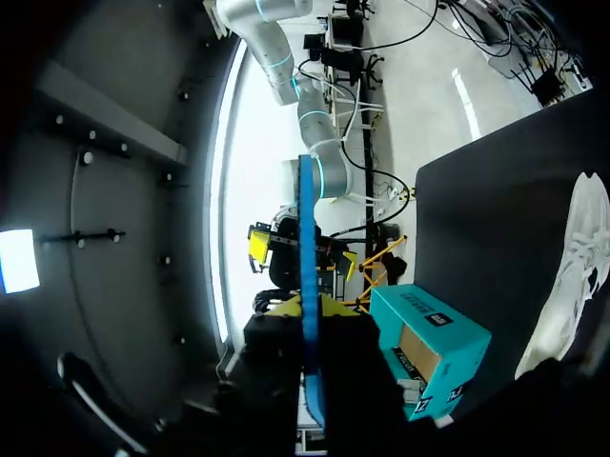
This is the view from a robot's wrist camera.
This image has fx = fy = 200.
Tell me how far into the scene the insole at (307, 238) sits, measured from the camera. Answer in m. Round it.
approximately 0.1 metres
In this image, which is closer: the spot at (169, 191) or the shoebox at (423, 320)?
the shoebox at (423, 320)
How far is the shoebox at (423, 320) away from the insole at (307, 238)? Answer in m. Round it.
approximately 0.4 metres
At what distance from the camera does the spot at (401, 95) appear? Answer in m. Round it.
approximately 1.8 metres
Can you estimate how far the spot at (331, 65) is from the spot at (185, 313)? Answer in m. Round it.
approximately 4.7 metres
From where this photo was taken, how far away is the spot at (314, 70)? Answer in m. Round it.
approximately 3.0 metres
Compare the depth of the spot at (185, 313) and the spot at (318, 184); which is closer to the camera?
the spot at (318, 184)
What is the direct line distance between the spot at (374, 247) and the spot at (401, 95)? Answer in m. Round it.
approximately 2.2 metres
